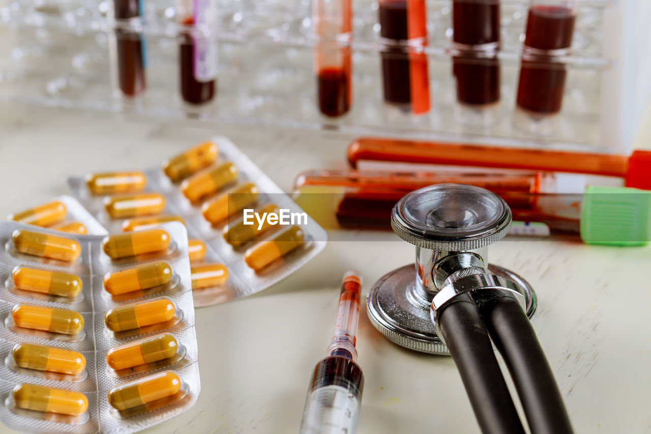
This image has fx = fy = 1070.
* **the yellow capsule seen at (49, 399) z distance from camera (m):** 0.250
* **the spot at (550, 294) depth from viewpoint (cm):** 28.7
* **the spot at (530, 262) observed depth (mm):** 302
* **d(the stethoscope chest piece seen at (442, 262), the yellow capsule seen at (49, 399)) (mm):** 99
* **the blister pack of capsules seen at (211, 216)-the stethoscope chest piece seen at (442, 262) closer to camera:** stethoscope chest piece
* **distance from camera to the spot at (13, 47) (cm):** 43.0
